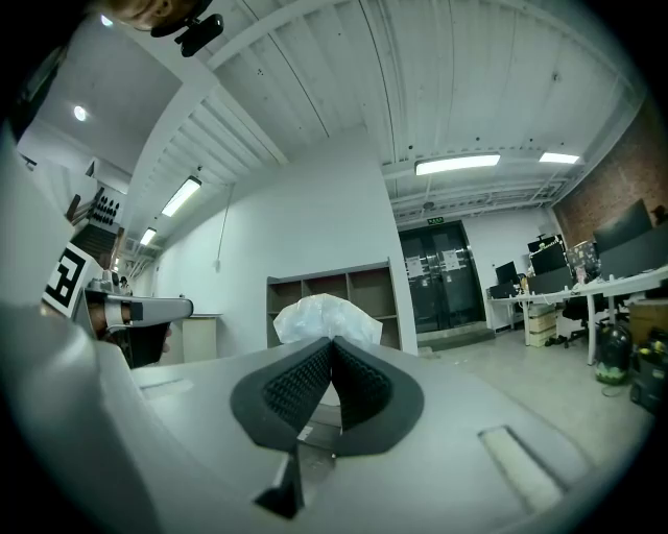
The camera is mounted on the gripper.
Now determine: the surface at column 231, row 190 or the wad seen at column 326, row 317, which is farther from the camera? the surface at column 231, row 190
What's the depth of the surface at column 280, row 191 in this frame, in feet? roughly 5.0 ft
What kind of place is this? It looks like an indoor office or workshop with white walls and desks along one side.
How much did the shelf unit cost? The photo can't tell me what the shelf unit cost.
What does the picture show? A fisheye view of a dark two-fingered gripper in front of a crumpled whitish, translucent object, with shelves, a dark door and desks with monitors in the room behind.
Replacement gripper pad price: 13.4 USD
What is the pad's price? 13.4 USD
